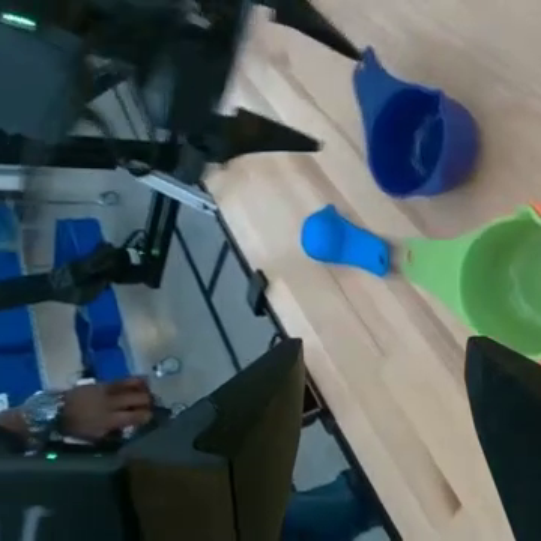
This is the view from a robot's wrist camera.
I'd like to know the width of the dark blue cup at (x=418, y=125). 9.1 centimeters.
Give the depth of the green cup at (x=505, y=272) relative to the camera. 30.5 centimeters.
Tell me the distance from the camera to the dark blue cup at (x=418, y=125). 36.4 centimeters.
